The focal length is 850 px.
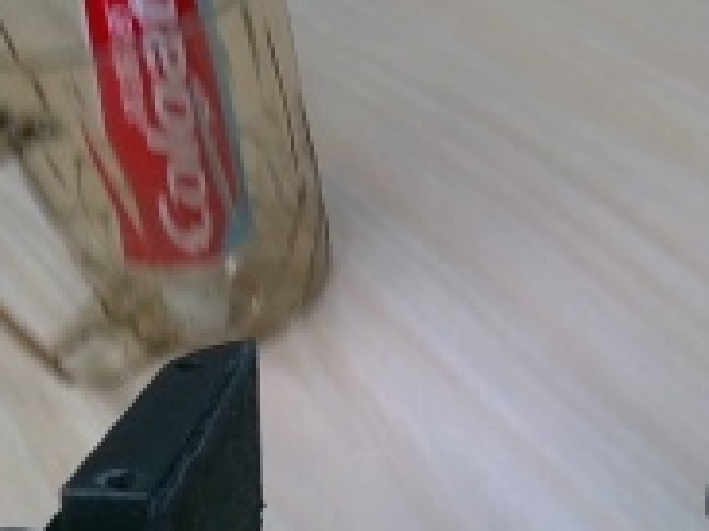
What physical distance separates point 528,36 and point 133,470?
0.300 metres

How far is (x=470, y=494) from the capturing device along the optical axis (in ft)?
0.673

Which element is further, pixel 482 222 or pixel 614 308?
pixel 482 222

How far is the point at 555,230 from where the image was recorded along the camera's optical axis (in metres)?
0.263

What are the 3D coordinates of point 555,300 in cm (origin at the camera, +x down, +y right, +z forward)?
(1.0, 5.9, 24.4)

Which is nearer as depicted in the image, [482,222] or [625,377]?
[625,377]

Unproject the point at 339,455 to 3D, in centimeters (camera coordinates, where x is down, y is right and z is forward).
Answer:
(5.0, -0.4, 21.8)

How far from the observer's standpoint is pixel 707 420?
21.0cm

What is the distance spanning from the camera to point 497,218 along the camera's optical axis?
0.886 feet

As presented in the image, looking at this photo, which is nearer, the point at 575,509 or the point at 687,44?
the point at 575,509

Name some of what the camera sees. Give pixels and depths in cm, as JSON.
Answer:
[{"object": "mug", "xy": [133, 145], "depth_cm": 19.1}, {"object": "tube", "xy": [156, 67], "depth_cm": 18.0}]

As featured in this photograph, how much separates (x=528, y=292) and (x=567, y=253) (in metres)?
0.020

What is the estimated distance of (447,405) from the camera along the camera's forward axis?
224mm

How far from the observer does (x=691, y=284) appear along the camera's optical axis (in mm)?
241

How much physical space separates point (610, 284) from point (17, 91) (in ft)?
0.536

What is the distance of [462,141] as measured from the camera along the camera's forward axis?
0.983 feet

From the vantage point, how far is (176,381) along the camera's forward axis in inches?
3.48

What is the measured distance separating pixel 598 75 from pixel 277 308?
0.156 m
